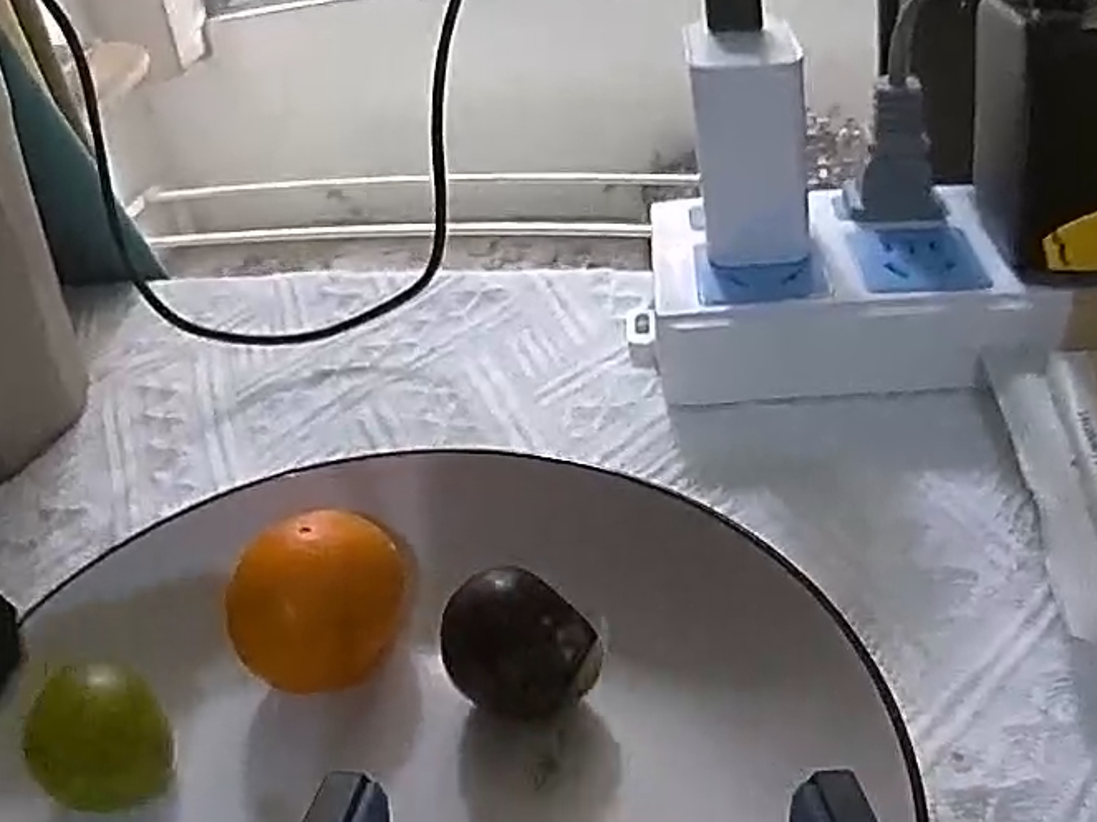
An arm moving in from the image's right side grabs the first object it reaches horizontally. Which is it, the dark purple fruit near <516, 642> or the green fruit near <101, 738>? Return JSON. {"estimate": "the dark purple fruit"}
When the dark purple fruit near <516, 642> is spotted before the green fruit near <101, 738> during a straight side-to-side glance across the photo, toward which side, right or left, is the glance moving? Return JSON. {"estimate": "left"}
